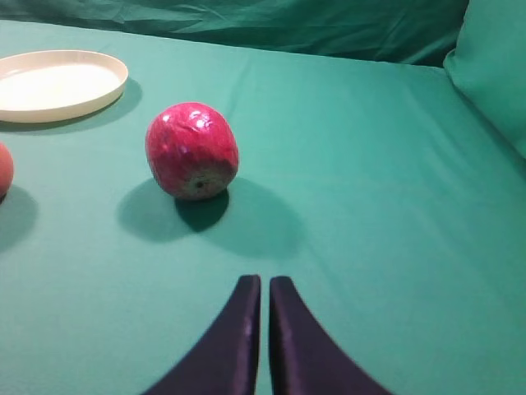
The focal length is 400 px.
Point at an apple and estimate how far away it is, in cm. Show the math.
Position in the image: (193, 150)
Endpoints: (176, 105), (207, 198)
Apparent size = √((207 - 176)² + (198 - 105)²) = 98 px
Actual size ≈ 7.9 cm
Depth = focal length · actual size / apparent size = 400 · 7.9 / 98 = 32.2 cm
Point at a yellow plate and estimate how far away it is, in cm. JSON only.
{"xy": [60, 82], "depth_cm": 53.7}
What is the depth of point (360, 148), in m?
0.450
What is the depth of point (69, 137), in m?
0.436
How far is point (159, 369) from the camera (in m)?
0.239
